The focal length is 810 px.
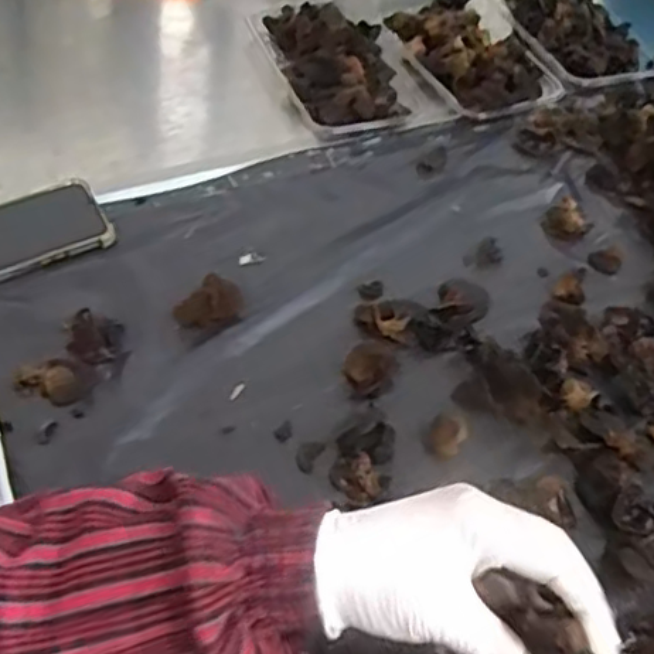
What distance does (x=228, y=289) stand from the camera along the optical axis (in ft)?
2.03

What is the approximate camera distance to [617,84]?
2.845 ft

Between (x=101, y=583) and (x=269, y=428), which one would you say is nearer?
(x=101, y=583)

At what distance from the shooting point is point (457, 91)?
0.82 meters

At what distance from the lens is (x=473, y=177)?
2.515 feet

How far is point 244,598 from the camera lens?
33.8cm

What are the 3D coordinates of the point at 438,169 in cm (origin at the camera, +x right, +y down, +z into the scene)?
(10.7, -15.2, 77.5)

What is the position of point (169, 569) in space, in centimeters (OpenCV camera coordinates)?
(-6.6, 10.2, 34.7)

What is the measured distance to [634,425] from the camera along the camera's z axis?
58.9 cm

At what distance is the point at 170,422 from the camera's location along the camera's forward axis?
0.57 metres

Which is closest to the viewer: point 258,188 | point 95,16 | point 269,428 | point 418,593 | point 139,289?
point 418,593

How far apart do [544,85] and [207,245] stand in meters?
0.41

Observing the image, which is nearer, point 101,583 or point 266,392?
point 101,583

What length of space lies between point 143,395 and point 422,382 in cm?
20.7

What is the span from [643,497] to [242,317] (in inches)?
12.53

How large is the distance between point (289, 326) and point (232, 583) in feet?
1.05

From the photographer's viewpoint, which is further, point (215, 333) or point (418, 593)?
point (215, 333)

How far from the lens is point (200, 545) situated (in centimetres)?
33.0

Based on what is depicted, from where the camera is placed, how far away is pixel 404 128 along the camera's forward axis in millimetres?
800

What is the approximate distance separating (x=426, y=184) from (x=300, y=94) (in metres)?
0.17

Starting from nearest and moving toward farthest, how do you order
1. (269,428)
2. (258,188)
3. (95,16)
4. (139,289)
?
(269,428) < (139,289) < (258,188) < (95,16)

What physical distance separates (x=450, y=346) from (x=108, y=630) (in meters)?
0.36

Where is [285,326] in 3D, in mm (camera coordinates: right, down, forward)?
(-32, -1, 635)
